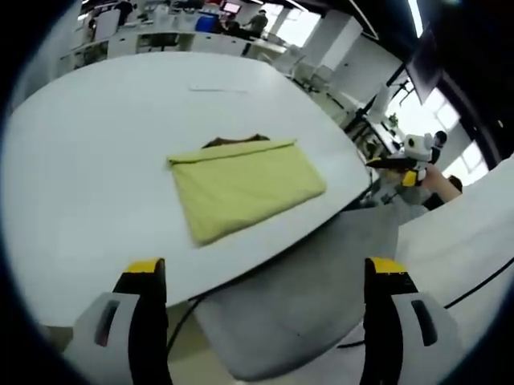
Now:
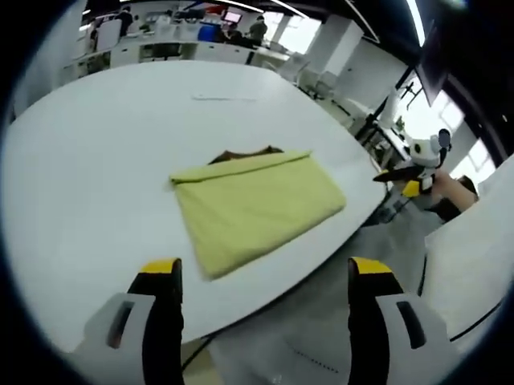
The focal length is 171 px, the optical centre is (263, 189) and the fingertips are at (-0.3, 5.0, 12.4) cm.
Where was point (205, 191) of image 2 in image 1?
[199, 171]
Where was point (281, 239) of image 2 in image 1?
[265, 214]
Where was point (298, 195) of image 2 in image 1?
[281, 177]
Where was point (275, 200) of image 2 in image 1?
[260, 181]
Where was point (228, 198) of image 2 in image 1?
[218, 177]
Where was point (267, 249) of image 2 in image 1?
[251, 222]
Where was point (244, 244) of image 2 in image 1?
[232, 216]
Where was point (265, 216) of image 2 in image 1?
[251, 194]
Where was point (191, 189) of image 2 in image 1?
[186, 170]
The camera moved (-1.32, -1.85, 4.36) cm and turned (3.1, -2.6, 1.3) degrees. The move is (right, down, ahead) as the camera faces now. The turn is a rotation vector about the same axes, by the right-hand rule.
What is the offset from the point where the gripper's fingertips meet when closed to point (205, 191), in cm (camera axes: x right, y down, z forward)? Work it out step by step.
Same point in image 1: (199, 171)
Lens distortion: small
Corrected for the turn = (199, 171) rotated by (-3.1, 2.6, -1.3) degrees = (208, 182)
Disparity in y = 182 - 191 = -9 px, too small to triangulate
Depth by eye ≈ 28.3 cm
Right of the camera ≈ -10.1 cm
Down from the camera ≈ 0.4 cm
From the fingertips = (right, down, depth) - fingertips = (-10.1, 0.4, 28.3) - (-0.3, 5.0, 12.4) = (-9.8, -4.6, 15.9) cm
Is that point where the fingertips would close? no
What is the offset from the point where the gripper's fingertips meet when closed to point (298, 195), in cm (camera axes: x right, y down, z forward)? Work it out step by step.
Same point in image 1: (281, 177)
Lens distortion: small
Corrected for the turn = (281, 177) rotated by (-3.1, 2.6, -1.3) degrees = (289, 186)
Disparity in x = 289 - 298 = -9 px, too small to triangulate
Depth by eye ≈ 35.5 cm
Right of the camera = (x - centre x) · depth / focal length = (298 - 263) · 35.5 / 171 = 7.3 cm
Down from the camera = (y - centre y) · depth / focal length = (195 - 189) · 35.5 / 171 = 1.2 cm
From the fingertips = (right, down, depth) - fingertips = (7.3, 1.2, 35.5) - (-0.3, 5.0, 12.4) = (7.6, -3.8, 23.1) cm
Is that point where the fingertips would close? no
